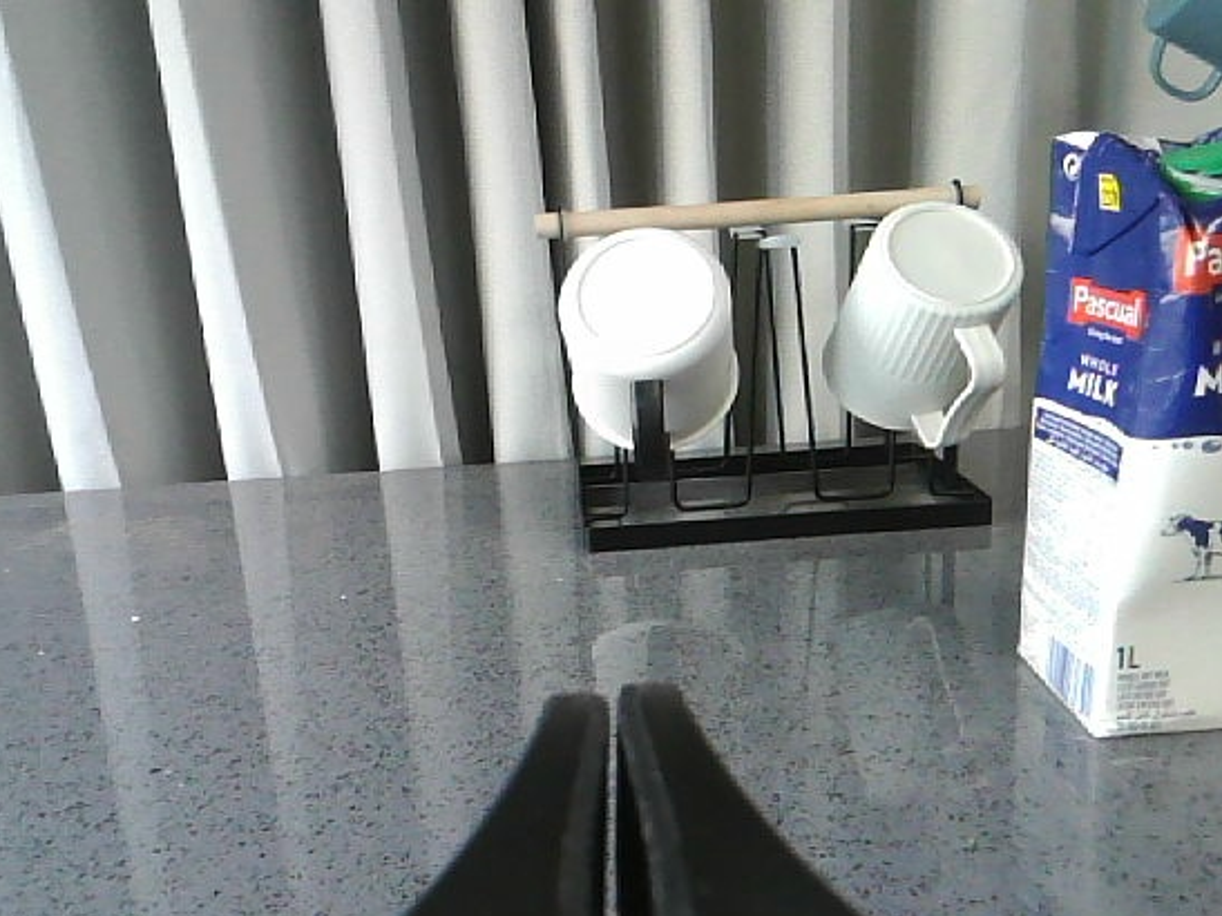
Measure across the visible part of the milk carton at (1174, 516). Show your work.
True size ≈ 17.9 cm
Endpoints: (1158, 731), (1200, 201)
Size in pixels = √((1200 − 1158)² + (731 − 201)²) = 532 px
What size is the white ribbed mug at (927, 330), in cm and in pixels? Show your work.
True size ≈ 11.8 cm
Endpoints: (887, 427), (976, 213)
Size in pixels = √((976 − 887)² + (427 − 213)²) = 232 px
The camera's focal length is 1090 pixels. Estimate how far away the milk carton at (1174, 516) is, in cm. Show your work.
Distance = focal length × true size ÷ size in pixels = 1090 × 17.9 ÷ 532 = 36.7 cm
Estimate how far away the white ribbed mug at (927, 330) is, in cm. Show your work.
Distance = focal length × true size ÷ size in pixels = 1090 × 11.8 ÷ 232 = 55.4 cm
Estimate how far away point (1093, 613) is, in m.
0.385
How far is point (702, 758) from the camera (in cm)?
9.5
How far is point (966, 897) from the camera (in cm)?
31.3
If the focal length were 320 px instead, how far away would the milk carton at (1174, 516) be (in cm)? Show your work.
Distance = focal length × true size ÷ size in pixels = 320 × 17.9 ÷ 532 = 10.8 cm
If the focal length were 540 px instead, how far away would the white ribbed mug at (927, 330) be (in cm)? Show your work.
Distance = focal length × true size ÷ size in pixels = 540 × 11.8 ÷ 232 = 27.5 cm
